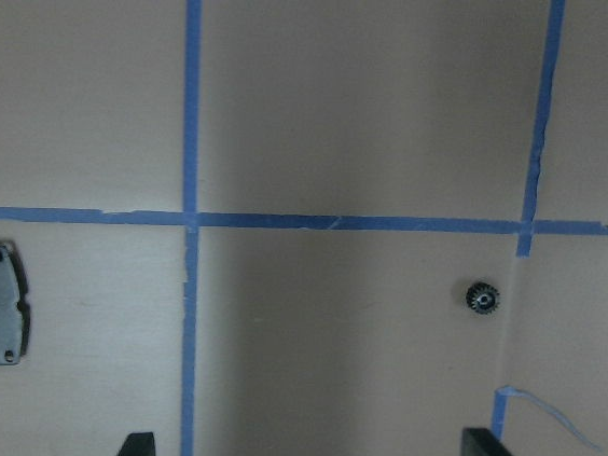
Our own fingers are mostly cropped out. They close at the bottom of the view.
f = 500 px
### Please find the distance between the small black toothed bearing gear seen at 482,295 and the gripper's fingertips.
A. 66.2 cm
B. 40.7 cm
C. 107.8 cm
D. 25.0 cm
D. 25.0 cm

